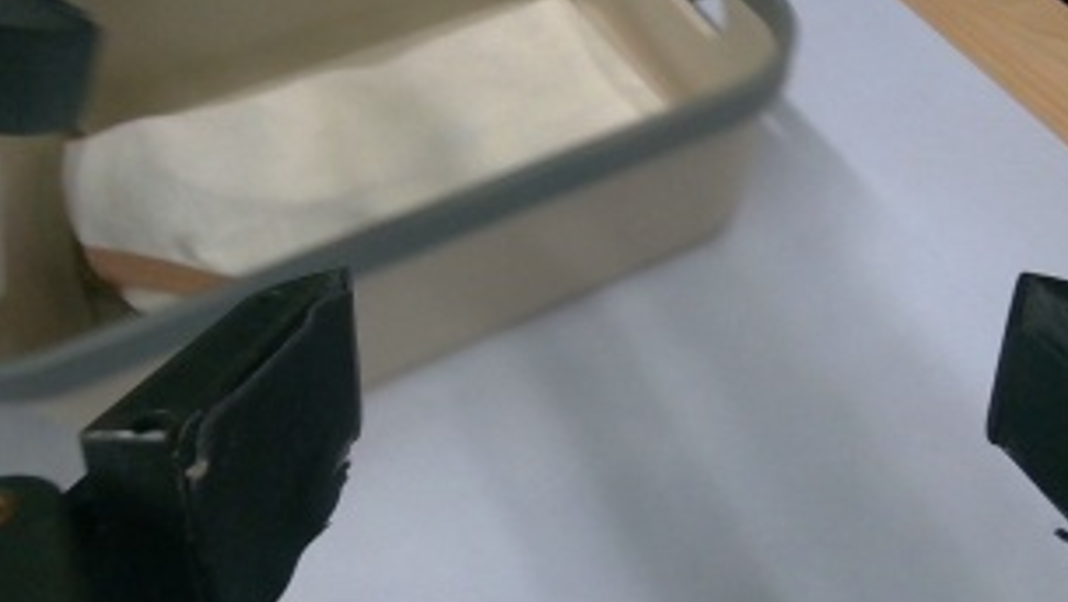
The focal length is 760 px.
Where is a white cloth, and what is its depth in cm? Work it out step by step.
Pixel: (229, 183)
Edge pixels: (78, 230), (624, 63)
Size in pixels = √((624 − 78)² + (230 − 63)²) = 571 px
Real size ≈ 22.7 cm
Depth = focal length × real size ÷ size in pixels = 760 × 22.7 ÷ 571 = 30.2 cm
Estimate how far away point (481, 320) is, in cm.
26.4
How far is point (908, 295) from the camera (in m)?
0.284
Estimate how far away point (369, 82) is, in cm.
33.3
